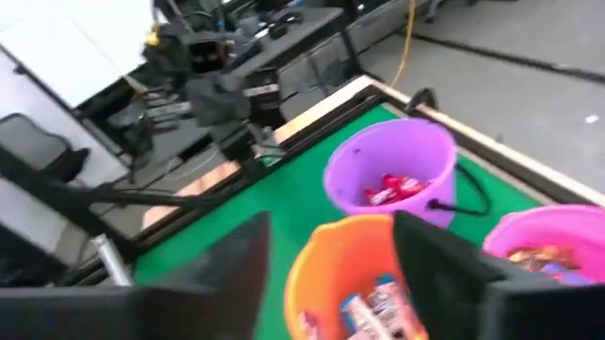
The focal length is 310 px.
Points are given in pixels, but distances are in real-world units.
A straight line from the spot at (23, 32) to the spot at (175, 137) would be 231 centimeters long.
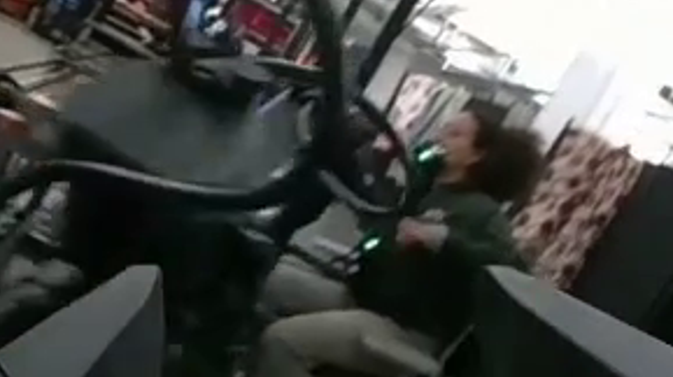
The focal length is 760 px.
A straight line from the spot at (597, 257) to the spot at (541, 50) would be 164 centimeters long.
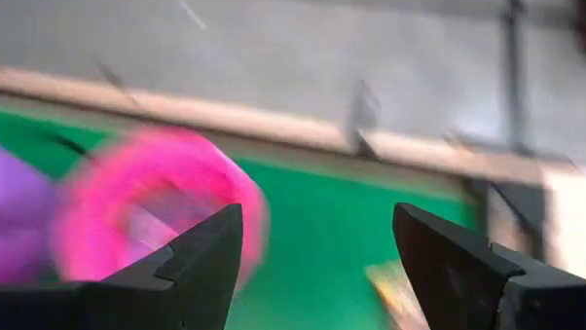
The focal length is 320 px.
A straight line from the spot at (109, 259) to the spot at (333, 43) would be 150 centimeters long.
